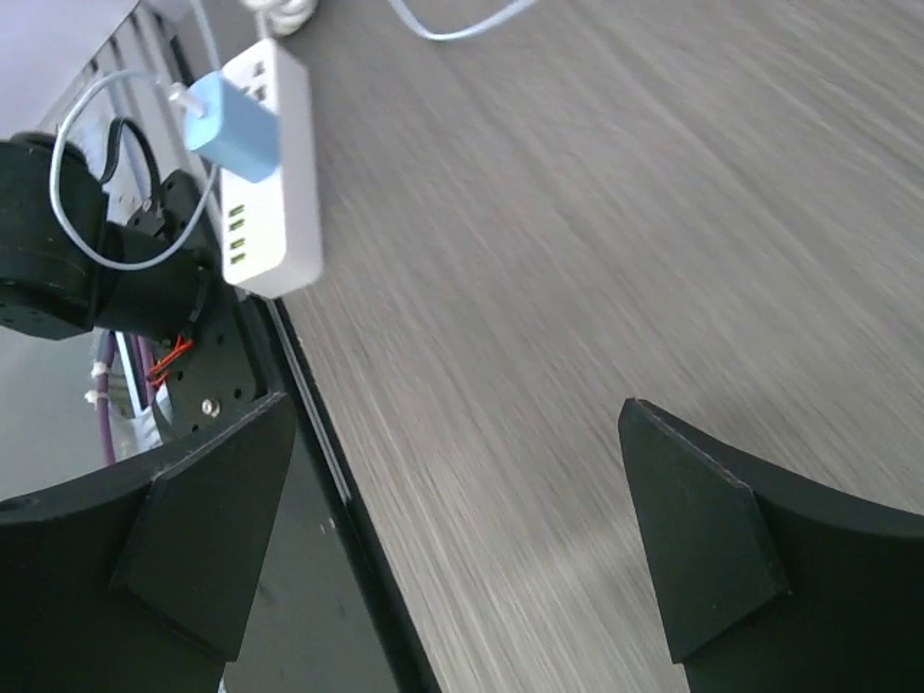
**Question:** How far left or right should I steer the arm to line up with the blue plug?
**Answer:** 119 mm to the left

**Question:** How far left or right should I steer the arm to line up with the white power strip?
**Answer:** 107 mm to the left

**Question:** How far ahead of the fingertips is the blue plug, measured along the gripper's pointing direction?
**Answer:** 194 mm

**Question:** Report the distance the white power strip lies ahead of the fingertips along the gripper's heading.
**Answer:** 175 mm

